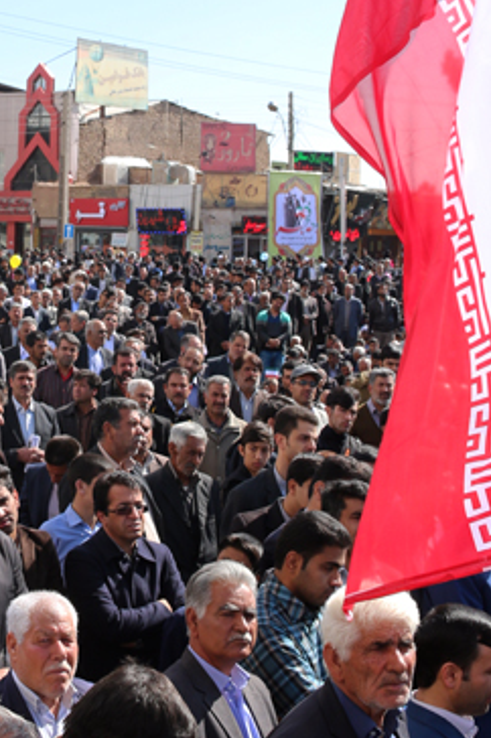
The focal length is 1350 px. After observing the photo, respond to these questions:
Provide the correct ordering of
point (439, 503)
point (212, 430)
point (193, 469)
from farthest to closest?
point (212, 430)
point (193, 469)
point (439, 503)

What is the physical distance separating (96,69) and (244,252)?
30387 mm

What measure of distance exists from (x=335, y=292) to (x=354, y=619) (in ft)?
75.8

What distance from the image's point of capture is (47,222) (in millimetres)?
66338

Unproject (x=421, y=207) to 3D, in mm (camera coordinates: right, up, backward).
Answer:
(395, 366, -3058)

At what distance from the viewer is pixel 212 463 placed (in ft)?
31.1

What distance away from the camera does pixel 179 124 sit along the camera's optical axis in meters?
76.4

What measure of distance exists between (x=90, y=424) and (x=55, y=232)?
57.3m

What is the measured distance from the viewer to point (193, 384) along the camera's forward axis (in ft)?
39.5

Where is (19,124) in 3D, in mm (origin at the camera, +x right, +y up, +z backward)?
(-11638, 12580, -68221)

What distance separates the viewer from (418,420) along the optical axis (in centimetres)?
291

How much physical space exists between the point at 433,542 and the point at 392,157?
2.96 feet

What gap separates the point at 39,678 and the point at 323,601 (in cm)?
114

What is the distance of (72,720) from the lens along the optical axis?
334cm

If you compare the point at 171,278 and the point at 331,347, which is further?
the point at 171,278

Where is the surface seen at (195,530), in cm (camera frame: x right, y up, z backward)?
(-28, -89, -753)

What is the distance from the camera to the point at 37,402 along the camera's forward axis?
10687mm

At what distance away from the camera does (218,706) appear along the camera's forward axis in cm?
429

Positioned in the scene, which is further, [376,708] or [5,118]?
[5,118]

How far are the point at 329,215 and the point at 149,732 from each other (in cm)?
5212

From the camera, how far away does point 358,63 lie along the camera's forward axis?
3.15 meters

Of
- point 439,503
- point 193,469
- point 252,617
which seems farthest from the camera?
point 193,469

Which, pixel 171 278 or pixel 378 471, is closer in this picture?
pixel 378 471
